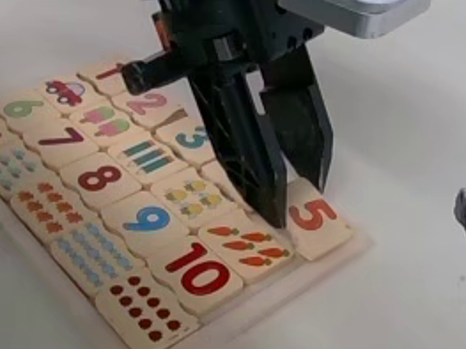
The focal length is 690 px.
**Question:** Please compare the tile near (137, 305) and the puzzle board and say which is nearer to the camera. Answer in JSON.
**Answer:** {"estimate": "tile"}

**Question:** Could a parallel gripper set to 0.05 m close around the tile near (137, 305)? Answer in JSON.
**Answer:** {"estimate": true}

